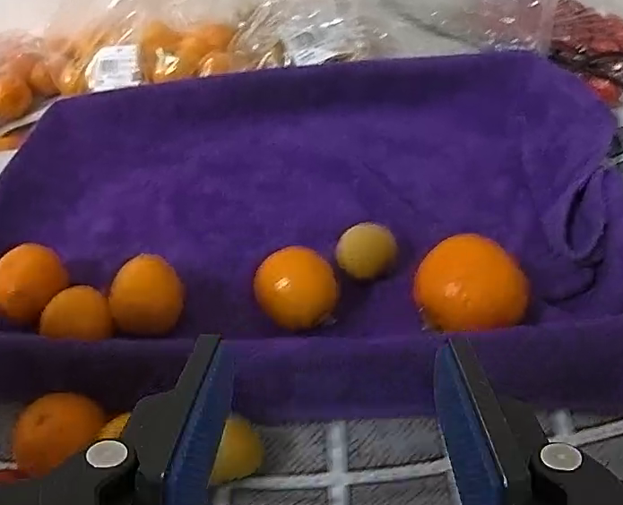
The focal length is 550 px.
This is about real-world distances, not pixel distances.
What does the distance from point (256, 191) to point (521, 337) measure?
172 mm

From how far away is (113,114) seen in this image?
1.131ft

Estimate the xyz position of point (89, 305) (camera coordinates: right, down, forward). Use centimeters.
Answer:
(-9.5, 2.4, 22.3)

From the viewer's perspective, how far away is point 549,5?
0.998ft

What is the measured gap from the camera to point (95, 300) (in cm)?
22.6

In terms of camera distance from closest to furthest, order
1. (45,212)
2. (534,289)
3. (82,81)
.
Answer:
(534,289) < (45,212) < (82,81)

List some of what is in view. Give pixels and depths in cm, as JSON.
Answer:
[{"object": "loose oranges", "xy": [56, 430], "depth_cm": 18.3}, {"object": "purple towel", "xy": [304, 157], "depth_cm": 31.4}]

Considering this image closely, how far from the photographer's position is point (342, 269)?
25.0 centimetres

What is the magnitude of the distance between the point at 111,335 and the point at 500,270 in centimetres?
16.1

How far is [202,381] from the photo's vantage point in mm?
99

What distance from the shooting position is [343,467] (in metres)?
0.191

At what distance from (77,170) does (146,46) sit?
122mm

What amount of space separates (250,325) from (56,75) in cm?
32.7

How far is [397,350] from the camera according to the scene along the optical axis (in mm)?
182

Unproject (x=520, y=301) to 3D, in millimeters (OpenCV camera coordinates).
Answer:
(76, 19, 193)

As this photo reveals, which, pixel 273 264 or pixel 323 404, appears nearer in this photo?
pixel 323 404

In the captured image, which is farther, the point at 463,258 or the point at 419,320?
the point at 419,320

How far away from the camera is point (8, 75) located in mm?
419
